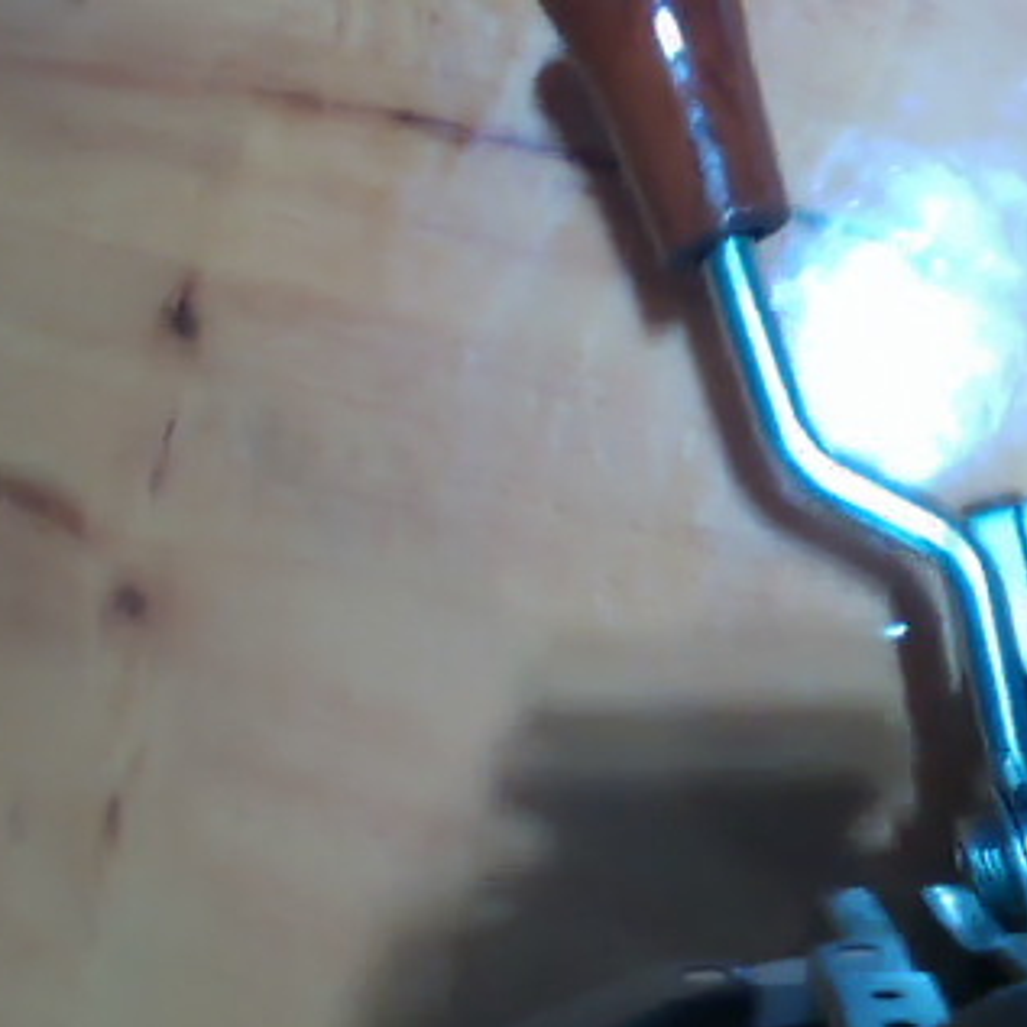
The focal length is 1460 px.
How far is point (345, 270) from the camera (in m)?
0.381
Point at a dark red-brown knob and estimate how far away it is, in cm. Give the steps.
Pixel: (659, 50)
Edge pixels: (613, 137), (753, 70)
Apparent size = √((753 - 613)² + (137 - 70)²) = 155 px
Real size ≈ 3.2 cm
Distance = focal length × real size / apparent size = 1460 × 3.2 / 155 = 30.1 cm
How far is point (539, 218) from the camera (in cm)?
37.7
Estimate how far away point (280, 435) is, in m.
0.384
